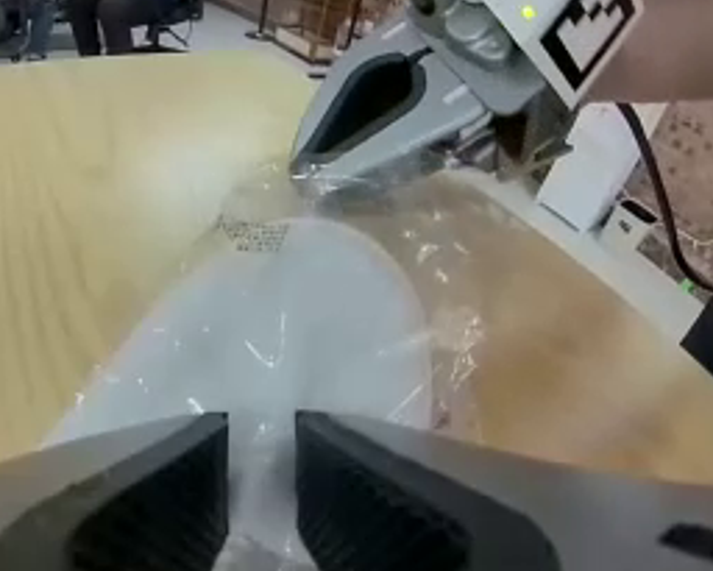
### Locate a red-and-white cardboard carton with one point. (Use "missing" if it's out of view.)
missing

### Point to the bag. (Use "missing" if it's out of view.)
x=463, y=271

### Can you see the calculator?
No.

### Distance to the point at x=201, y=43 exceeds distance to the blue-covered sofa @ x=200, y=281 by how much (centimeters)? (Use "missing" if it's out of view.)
missing

